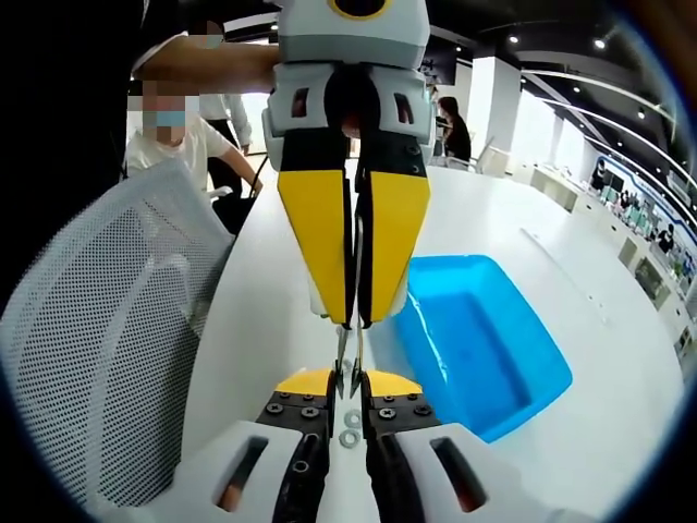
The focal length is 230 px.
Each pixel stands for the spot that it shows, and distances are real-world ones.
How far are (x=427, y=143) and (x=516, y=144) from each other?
481.8cm

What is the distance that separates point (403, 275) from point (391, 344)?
145mm

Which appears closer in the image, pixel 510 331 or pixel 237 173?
pixel 510 331

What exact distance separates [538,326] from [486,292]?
0.08 metres

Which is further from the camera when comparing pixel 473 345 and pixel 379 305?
pixel 473 345

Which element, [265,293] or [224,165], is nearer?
[265,293]

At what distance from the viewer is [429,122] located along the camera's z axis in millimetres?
81

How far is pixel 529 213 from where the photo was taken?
523 mm

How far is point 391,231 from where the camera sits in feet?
0.22

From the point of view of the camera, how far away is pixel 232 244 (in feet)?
1.04

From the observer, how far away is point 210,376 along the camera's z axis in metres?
0.15

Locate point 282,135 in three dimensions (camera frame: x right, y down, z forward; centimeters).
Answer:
(-2.6, -5.0, 7.5)

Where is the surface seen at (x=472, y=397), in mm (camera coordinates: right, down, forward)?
(100, 107, 149)

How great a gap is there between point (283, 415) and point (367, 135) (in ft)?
0.35

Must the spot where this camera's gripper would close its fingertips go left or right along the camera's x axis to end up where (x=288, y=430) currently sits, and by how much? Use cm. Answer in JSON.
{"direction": "left", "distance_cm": 2.3}

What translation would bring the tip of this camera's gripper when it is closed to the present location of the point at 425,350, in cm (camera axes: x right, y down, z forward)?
(4.8, -0.3, 2.4)

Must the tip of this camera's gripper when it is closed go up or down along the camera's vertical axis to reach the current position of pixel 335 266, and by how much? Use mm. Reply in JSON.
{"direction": "up", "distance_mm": 62}

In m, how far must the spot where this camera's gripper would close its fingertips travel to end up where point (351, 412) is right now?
0.05

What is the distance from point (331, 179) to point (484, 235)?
394 mm

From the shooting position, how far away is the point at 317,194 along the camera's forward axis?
68 mm

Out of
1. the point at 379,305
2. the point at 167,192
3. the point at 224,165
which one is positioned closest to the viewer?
the point at 379,305

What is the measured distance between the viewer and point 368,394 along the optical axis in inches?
3.24

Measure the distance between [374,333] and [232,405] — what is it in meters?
0.14

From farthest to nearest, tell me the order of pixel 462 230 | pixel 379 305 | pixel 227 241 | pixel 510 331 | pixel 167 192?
1. pixel 462 230
2. pixel 227 241
3. pixel 167 192
4. pixel 510 331
5. pixel 379 305

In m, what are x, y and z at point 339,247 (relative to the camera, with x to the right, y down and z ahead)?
(-0.004, -0.006, 0.067)

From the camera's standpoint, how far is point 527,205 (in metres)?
0.58

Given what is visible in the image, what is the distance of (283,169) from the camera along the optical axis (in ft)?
0.23
